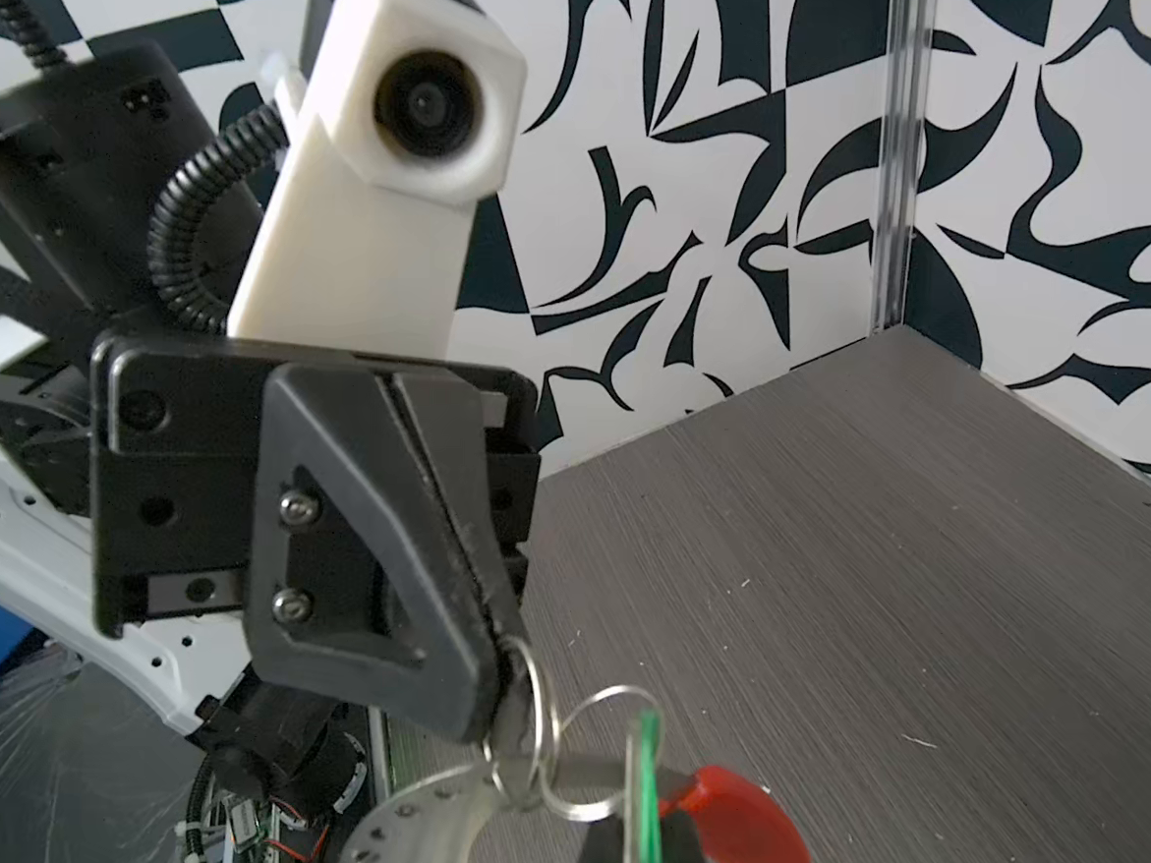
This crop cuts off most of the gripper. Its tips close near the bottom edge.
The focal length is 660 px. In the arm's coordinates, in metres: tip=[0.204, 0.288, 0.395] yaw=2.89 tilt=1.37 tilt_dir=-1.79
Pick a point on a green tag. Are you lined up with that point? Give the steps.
Green tag: pixel (643, 767)
Spot straight below the gripper: below the image
Error right in the image ≈ 0.003 m
Error up in the image ≈ 0.006 m
Image right, in the arm's axes = (cos(yaw), sin(yaw)) = (cos(2.89), sin(2.89)) = (-0.969, 0.249)
Image up, in the arm's axes = (-sin(yaw), cos(yaw)) = (-0.249, -0.969)
Move = error right × image right + error up × image up = 0.003 × (-0.969, 0.249) + 0.006 × (-0.249, -0.969) = (-0.004, -0.005) m
New position = tip + move = (0.204, 0.288) + (-0.004, -0.005) = (0.200, 0.283) m
Distance to move = √((-0.004)² + (-0.005)²) = 0.006 m
Lined up (within 0.02 m)? 0.006 < 0.02, so yes
